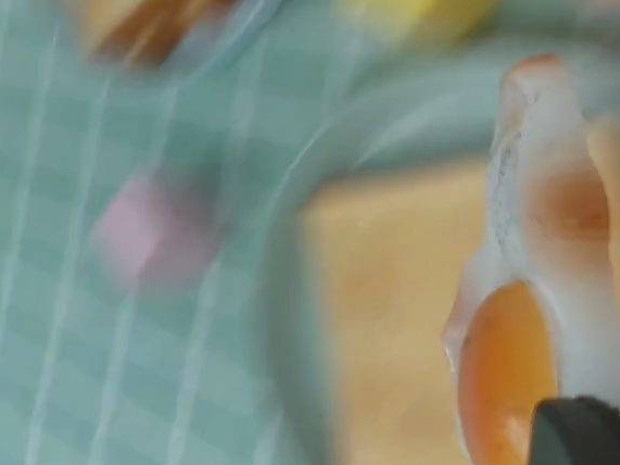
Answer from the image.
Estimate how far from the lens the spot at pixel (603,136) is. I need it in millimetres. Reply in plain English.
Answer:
Approximately 296 mm.
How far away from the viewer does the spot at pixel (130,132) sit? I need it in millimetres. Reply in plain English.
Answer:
Its depth is about 460 mm.
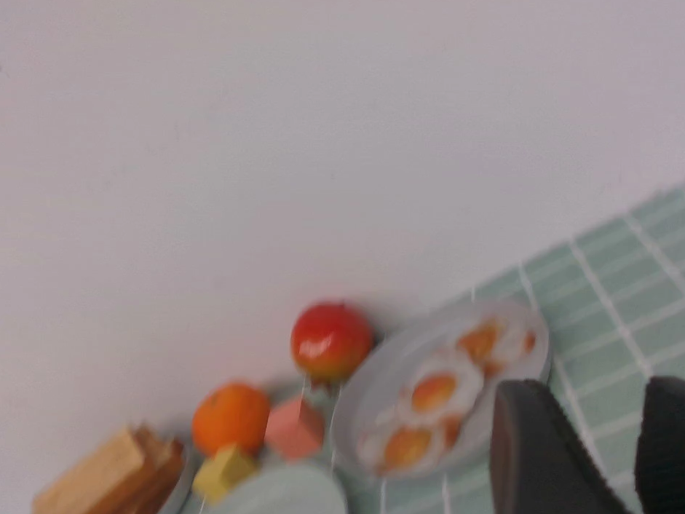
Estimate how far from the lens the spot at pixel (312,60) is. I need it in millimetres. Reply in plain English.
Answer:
Approximately 534 mm.
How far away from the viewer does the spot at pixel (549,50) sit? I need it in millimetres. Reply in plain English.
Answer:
Its depth is about 522 mm.
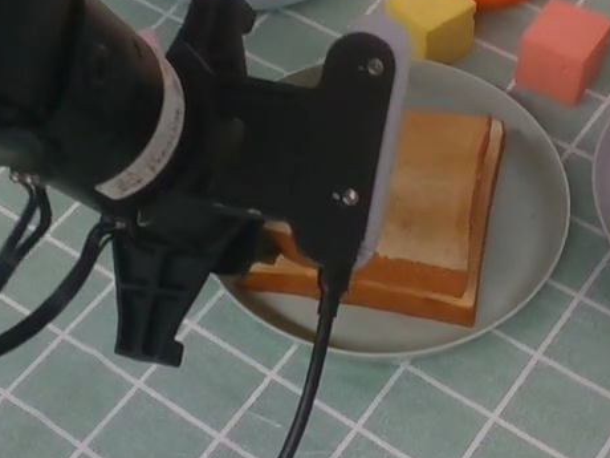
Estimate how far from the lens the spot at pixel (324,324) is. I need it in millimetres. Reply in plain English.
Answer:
Approximately 441 mm.
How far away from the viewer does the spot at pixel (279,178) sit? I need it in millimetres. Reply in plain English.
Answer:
Its depth is about 411 mm.
